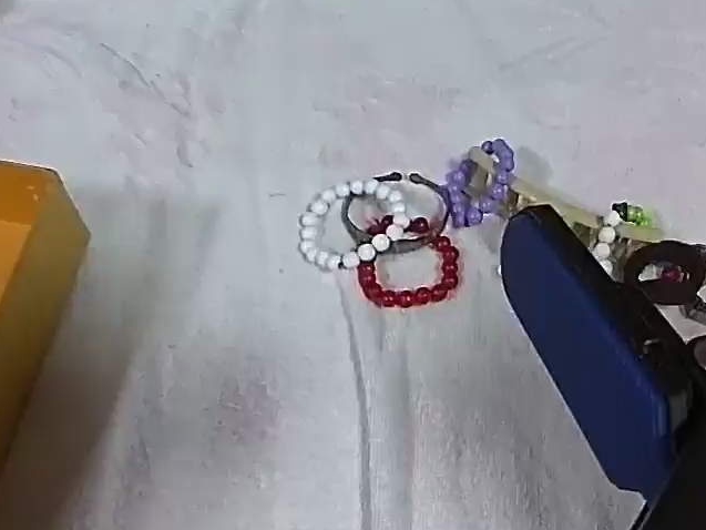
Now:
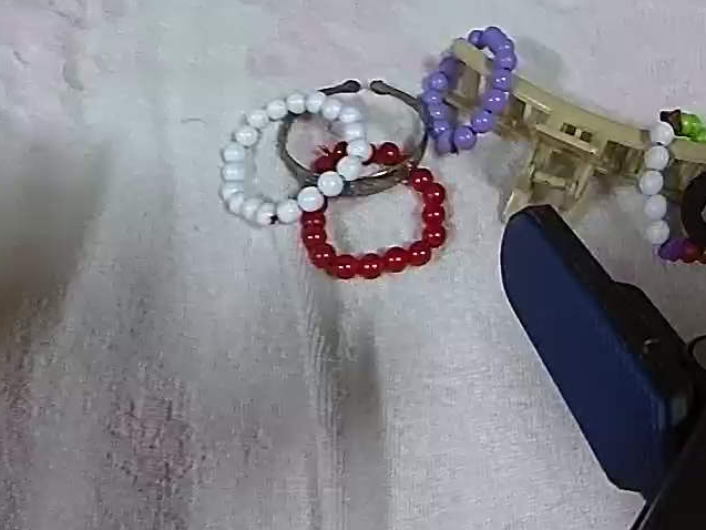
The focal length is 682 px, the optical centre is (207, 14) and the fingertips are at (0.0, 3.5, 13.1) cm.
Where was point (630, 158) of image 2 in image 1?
[590, 233]
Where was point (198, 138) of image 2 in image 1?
[283, 207]
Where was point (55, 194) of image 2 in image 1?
[175, 241]
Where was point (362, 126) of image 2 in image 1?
[404, 205]
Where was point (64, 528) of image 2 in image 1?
[185, 473]
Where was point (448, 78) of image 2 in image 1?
[465, 174]
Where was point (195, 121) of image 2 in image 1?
[280, 195]
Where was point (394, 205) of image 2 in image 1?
[422, 260]
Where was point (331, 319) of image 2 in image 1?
[379, 334]
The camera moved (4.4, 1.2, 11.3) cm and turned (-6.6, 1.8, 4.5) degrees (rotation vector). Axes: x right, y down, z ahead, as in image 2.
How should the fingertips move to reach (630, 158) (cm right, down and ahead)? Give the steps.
Match in image 1: (590, 233)
Lens distortion: too large to triangulate
Depth by eye ≈ 21.9 cm
Right of the camera ≈ 16.1 cm
Down from the camera ≈ 5.4 cm
Offset = (right, down, depth) − fingertips = (16.1, 5.4, 21.9) − (0.0, 3.5, 13.1) = (16.1, 1.9, 8.8) cm
Would closing now pinch that exact spot? no
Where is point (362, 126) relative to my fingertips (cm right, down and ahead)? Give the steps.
Match in image 1: (404, 205)
Lens distortion: too large to triangulate
Depth by eye ≈ 26.2 cm
Right of the camera ≈ 6.1 cm
Down from the camera ≈ 4.4 cm
Offset = (right, down, depth) − fingertips = (6.1, 4.4, 26.2) − (0.0, 3.5, 13.1) = (6.1, 0.9, 13.1) cm
Would closing now pinch that exact spot? no
